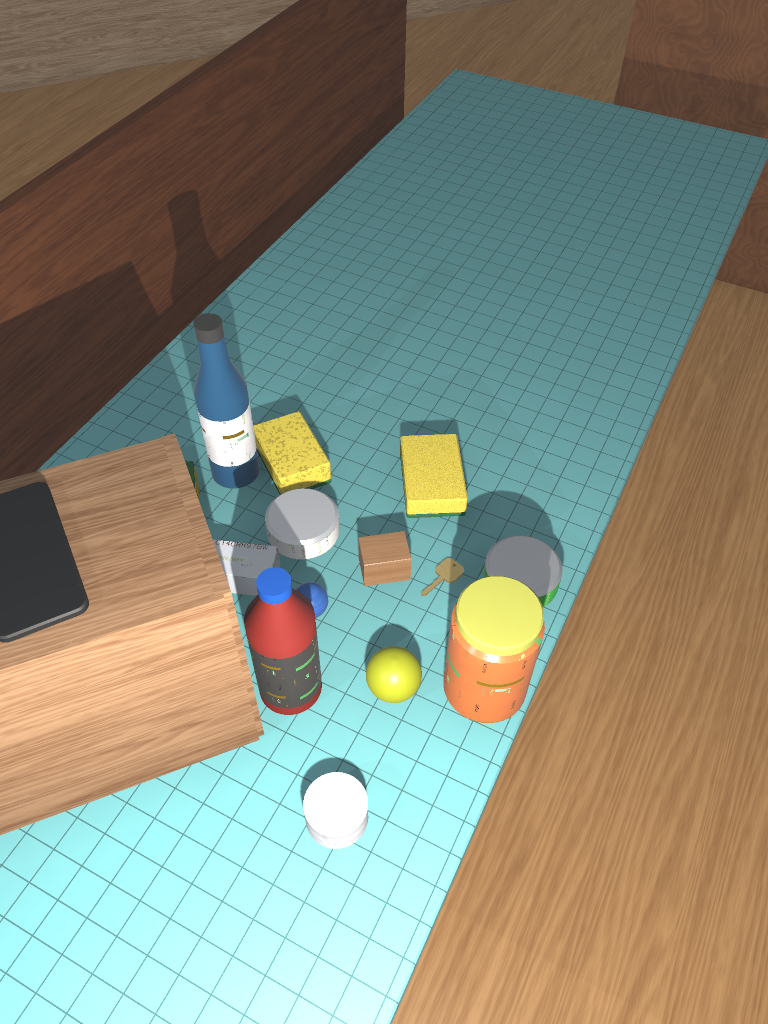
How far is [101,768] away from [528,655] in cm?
39.6

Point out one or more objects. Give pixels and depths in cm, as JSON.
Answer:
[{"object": "sponge", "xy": [292, 453], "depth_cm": 103.4}, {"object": "jar", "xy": [492, 648], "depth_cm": 74.1}]

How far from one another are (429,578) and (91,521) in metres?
0.404

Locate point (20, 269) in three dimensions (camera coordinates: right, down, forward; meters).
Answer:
(-0.465, -0.311, 1.084)

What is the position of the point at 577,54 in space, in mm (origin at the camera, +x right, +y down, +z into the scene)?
(810, -1916, 3546)

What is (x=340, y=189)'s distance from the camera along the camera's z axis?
1.490 metres

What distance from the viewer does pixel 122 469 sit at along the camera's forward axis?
72.5cm

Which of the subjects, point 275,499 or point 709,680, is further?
point 709,680

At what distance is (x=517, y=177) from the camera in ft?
4.990

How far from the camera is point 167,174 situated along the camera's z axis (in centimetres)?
127.6

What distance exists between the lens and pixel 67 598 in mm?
631

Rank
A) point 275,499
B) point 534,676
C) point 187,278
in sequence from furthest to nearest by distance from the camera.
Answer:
point 187,278 > point 275,499 > point 534,676

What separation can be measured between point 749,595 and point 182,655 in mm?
1488

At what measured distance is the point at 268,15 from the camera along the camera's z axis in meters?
3.496

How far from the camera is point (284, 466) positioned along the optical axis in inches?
40.19

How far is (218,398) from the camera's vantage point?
93.5 cm

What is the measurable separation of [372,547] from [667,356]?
56.4 cm

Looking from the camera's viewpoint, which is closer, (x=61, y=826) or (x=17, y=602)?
(x=17, y=602)
